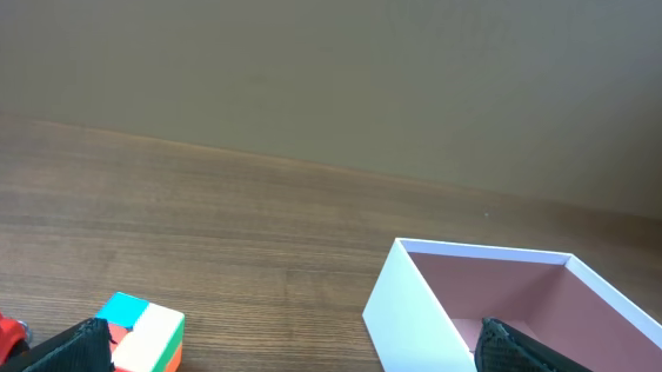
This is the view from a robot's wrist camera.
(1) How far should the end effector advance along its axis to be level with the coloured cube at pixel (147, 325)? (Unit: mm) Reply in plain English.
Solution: Depth-wise, along the approach, the coloured cube at pixel (147, 325) lies in front of the fingers by 107 mm.
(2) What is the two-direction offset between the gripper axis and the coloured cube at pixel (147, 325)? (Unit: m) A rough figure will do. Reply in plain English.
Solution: In the tool frame, pointing the fingers straight at the coloured cube at pixel (147, 325) calls for a shift of 0.09 m to the left and 0.10 m down.
